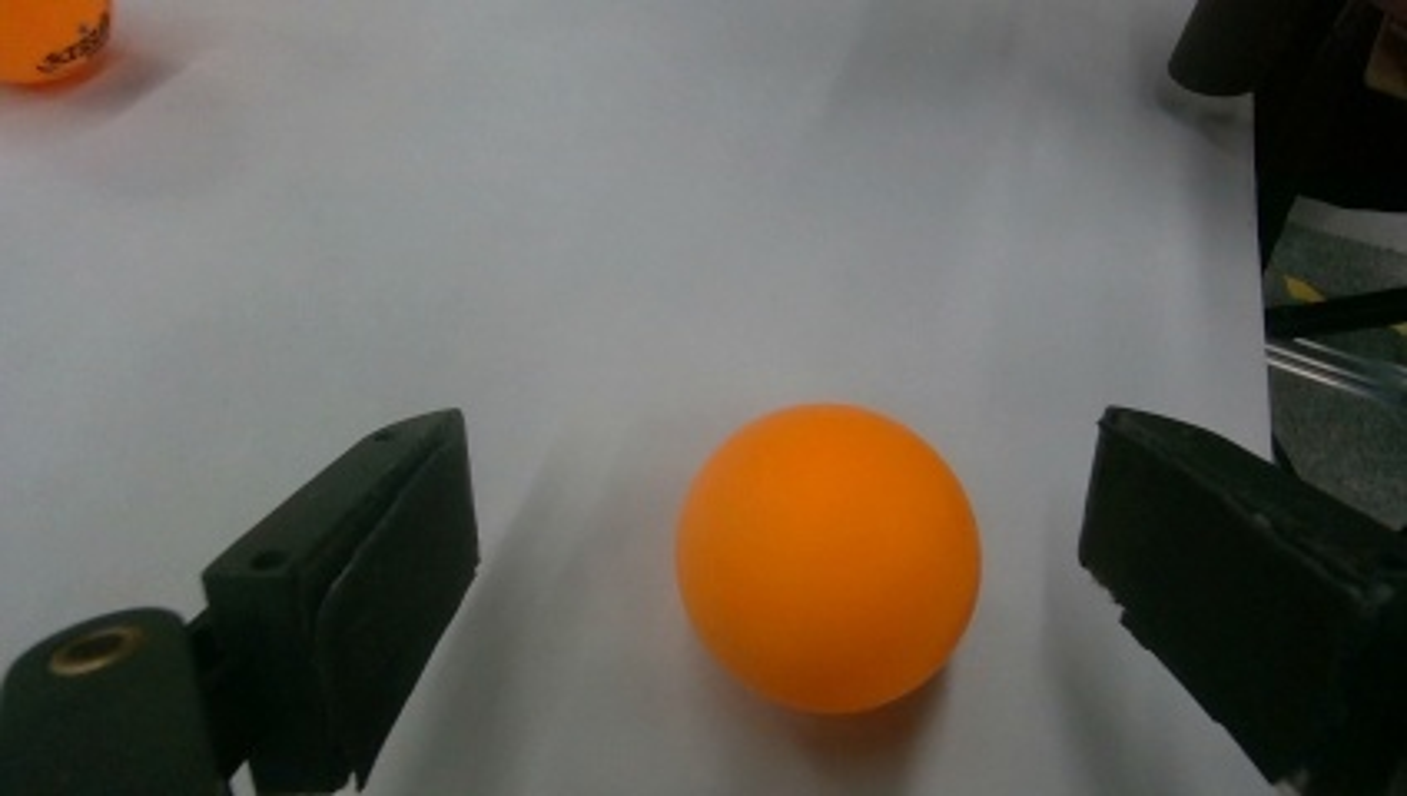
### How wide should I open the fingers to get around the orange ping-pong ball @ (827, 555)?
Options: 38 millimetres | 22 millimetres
38 millimetres

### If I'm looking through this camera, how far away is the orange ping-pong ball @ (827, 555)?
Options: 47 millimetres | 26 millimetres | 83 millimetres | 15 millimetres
83 millimetres

